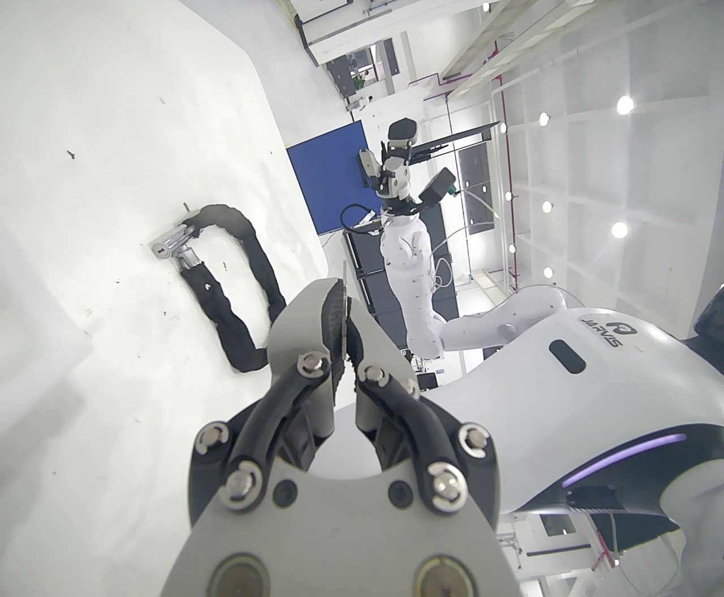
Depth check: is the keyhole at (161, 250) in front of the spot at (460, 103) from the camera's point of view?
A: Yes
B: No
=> A
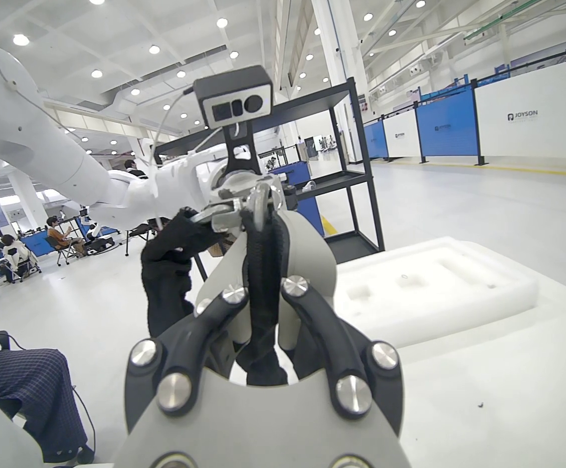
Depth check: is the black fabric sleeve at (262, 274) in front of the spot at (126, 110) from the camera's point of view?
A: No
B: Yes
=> B
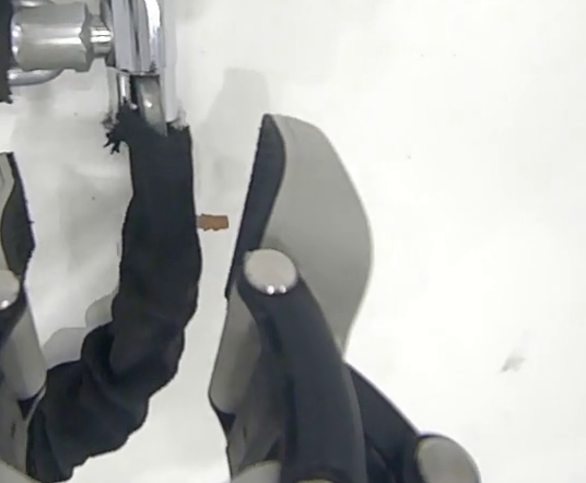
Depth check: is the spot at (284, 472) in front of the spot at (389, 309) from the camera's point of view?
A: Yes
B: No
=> A
